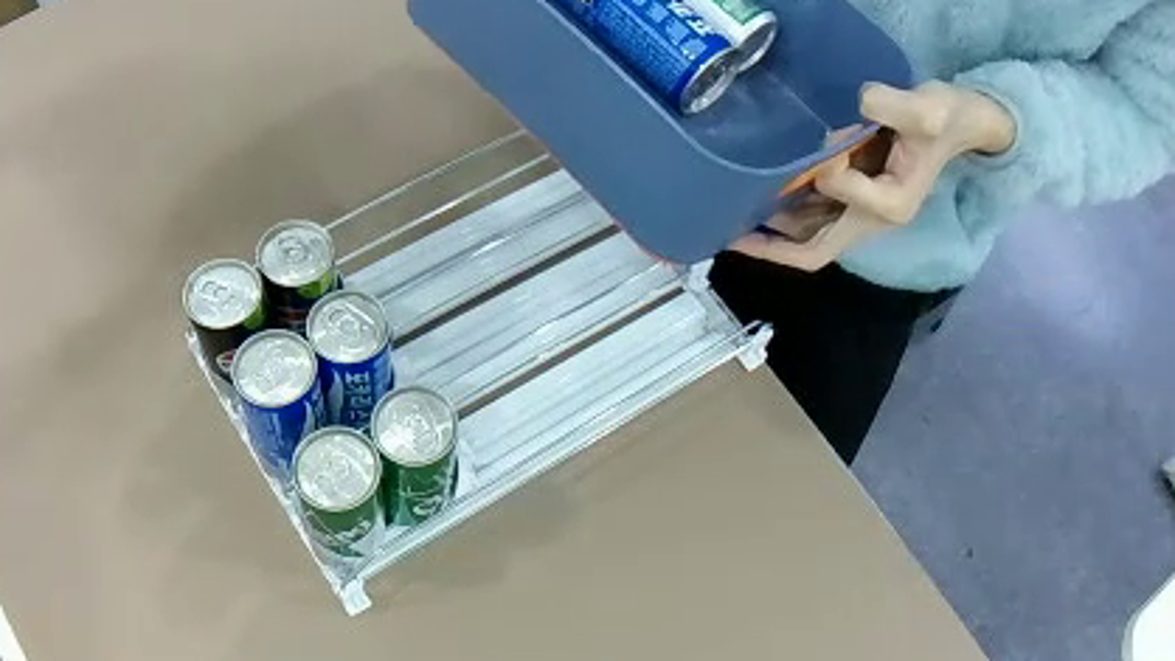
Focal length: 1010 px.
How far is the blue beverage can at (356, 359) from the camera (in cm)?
62.0
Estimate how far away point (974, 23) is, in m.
0.578
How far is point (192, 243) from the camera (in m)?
0.789
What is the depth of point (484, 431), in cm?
74.0
